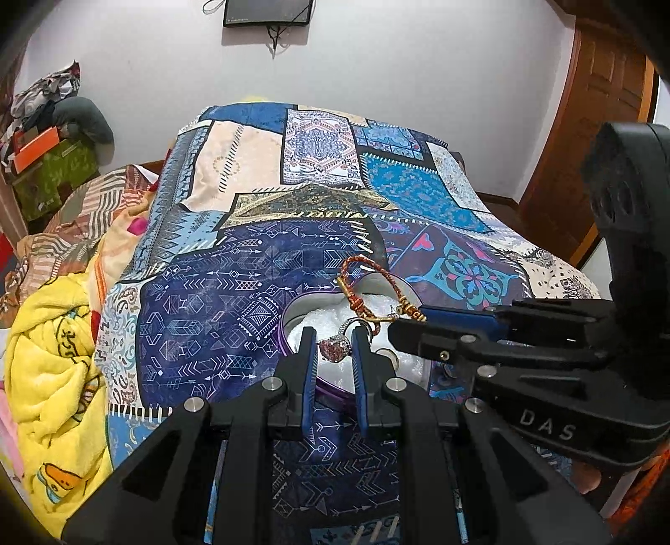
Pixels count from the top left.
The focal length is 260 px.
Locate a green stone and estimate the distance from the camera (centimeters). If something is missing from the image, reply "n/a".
n/a
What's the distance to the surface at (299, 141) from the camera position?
Approx. 53.1 cm
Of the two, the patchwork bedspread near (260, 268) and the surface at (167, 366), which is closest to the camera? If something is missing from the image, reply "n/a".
The surface at (167, 366)
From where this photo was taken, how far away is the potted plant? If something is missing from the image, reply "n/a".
n/a
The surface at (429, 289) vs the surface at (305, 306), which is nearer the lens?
The surface at (305, 306)
